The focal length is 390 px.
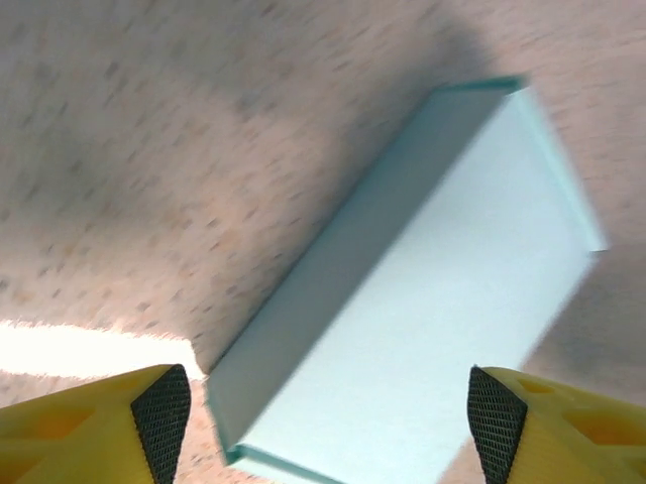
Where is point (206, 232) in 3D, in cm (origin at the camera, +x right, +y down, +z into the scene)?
(-4.1, -0.3, 13.8)

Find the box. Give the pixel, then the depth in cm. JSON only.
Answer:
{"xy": [424, 292], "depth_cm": 13.6}

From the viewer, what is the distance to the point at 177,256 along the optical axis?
13.6 cm

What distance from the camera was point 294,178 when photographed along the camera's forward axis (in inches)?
5.80

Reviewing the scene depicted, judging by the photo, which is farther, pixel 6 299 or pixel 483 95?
pixel 483 95

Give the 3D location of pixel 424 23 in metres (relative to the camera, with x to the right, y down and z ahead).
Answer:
(0.040, -0.086, 0.153)

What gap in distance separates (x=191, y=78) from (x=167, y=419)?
9.8 centimetres

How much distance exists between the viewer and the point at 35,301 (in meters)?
0.120

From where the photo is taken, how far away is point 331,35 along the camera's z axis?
138 millimetres

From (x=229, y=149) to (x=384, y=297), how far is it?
0.072 m

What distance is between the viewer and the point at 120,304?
0.132 meters

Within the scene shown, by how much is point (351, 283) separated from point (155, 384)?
6.8 centimetres

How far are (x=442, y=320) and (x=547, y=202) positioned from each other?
0.206ft

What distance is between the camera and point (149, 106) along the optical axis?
11.9 cm

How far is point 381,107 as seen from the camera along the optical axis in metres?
0.155

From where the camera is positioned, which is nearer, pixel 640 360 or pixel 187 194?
pixel 187 194

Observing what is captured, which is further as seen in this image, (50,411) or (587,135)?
(587,135)

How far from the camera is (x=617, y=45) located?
0.208 m
